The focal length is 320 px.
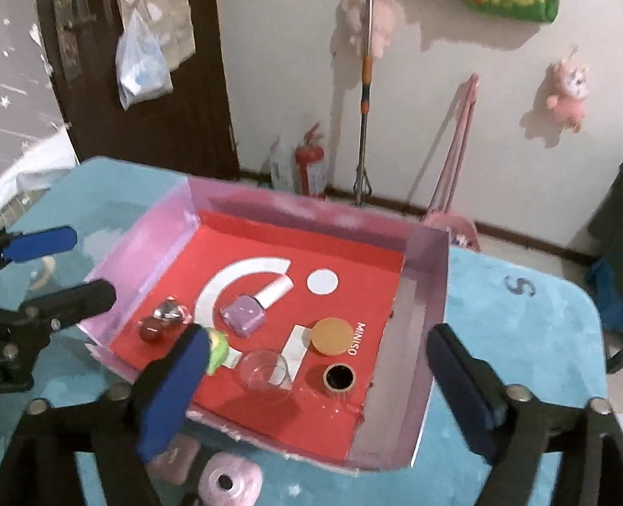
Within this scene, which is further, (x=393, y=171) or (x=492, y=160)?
(x=393, y=171)

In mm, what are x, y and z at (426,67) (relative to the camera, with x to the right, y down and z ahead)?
(412, -666, 958)

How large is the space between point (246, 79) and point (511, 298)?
1.372m

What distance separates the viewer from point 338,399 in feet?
0.801

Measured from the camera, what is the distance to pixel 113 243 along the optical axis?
39.0 centimetres

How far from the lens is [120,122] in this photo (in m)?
0.858

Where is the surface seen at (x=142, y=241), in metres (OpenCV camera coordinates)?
(-0.189, -0.011, 0.322)

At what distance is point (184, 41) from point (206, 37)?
164 millimetres

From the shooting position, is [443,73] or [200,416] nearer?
[200,416]

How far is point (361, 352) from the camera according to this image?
27.9 cm

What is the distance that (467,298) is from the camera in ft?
1.036

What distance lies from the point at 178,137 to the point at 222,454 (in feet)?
4.057

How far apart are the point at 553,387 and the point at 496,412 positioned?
0.274 metres

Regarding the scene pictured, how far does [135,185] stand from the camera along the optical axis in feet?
1.592

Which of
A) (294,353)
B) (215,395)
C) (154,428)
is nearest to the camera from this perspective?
(154,428)

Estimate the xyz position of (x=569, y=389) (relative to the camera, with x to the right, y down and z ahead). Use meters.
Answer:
(0.263, 0.144, 0.225)

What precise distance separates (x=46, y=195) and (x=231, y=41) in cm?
105.0

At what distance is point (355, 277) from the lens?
1.095ft

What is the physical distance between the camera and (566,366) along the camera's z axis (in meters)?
0.242

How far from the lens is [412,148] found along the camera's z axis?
1222 mm

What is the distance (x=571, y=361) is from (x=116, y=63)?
48.36 inches

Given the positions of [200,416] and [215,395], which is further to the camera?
[215,395]

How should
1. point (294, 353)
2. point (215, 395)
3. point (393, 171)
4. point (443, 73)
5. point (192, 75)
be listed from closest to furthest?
point (215, 395) → point (294, 353) → point (443, 73) → point (192, 75) → point (393, 171)
